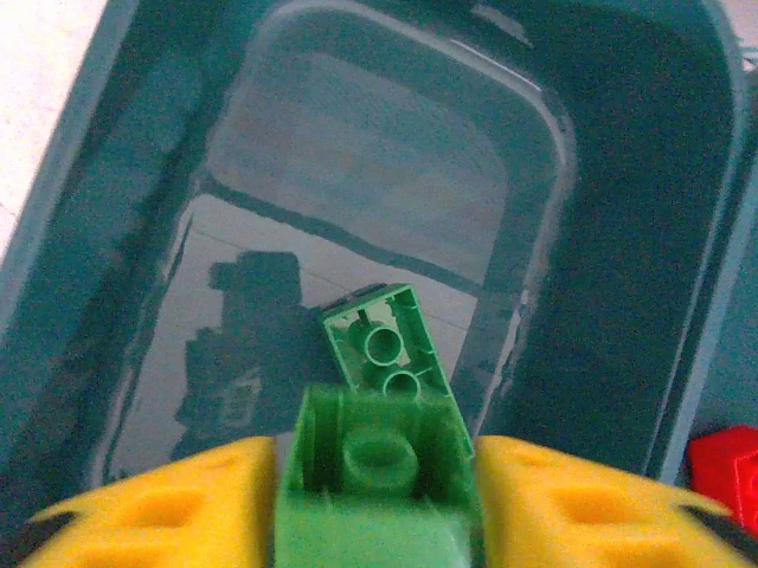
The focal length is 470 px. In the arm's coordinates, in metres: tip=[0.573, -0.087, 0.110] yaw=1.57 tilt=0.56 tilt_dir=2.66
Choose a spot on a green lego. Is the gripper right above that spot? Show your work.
Green lego: at (379, 475)
Going straight down, the gripper lands at: (376, 461)
Gap right in the picture ~ 0.000 m
Gap up in the picture ~ -0.001 m
Picture right, in the arm's axes = (cos(yaw), sin(yaw)) = (cos(1.57), sin(1.57)) = (0.001, 1.000)
Picture up, in the arm's axes = (-sin(yaw), cos(yaw)) = (-1.000, 0.001)
Move = gap right * picture right + gap up * picture up = 0.000 * (0.001, 1.000) + (-0.001) * (-1.000, 0.001) = (0.001, 0.000) m
Goal = tip + move = (0.573, -0.087) + (0.001, 0.000) = (0.574, -0.087) m
Length of the move = sqrt(0.001**2 + 0.000**2) = 0.001 m
Lined up (within 0.02 m)? 0.001 < 0.02, so yes
